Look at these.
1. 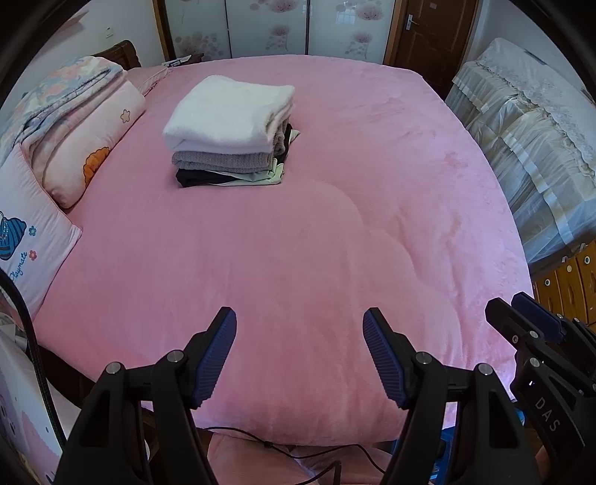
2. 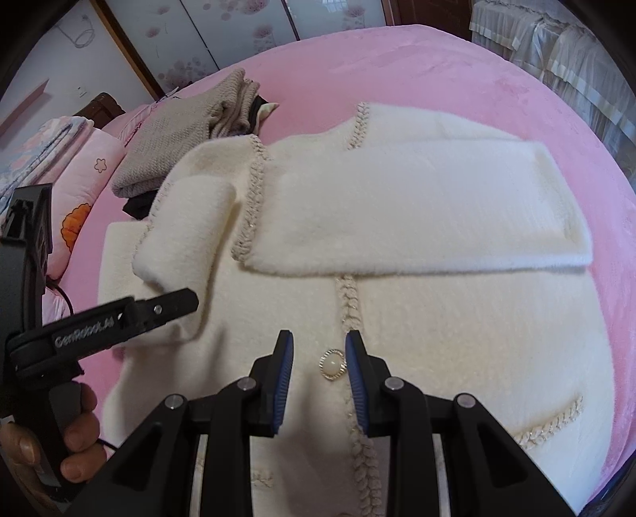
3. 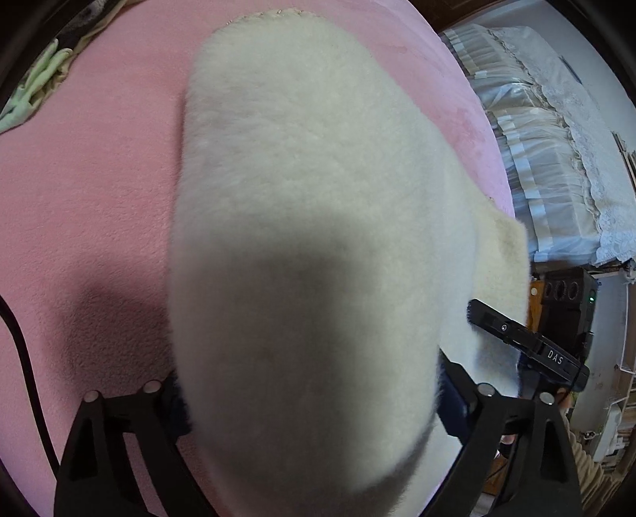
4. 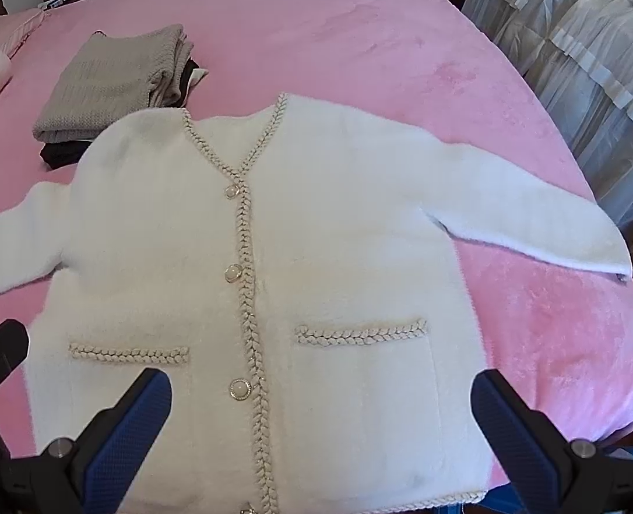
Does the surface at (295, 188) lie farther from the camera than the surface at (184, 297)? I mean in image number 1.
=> yes
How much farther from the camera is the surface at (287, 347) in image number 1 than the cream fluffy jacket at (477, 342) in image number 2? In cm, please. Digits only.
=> 20.3
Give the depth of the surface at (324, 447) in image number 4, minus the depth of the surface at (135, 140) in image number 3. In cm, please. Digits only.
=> 23.4
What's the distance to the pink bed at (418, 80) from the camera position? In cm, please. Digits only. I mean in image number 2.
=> 32.9
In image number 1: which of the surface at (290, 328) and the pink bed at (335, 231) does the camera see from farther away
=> pink bed at (335, 231)
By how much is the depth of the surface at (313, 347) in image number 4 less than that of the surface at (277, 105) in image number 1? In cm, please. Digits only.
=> 12.6
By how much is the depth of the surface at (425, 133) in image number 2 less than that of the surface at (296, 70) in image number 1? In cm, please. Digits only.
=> 67.9
